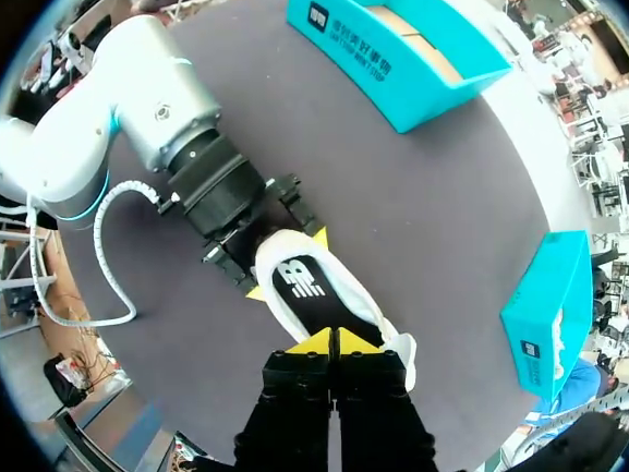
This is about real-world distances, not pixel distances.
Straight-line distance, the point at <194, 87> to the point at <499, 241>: 53.9cm.
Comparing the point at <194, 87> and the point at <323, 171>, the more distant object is the point at <323, 171>.
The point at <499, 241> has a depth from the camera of 35.0cm.
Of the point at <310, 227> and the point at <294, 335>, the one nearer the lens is the point at <294, 335>.
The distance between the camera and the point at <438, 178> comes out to 33.8cm.
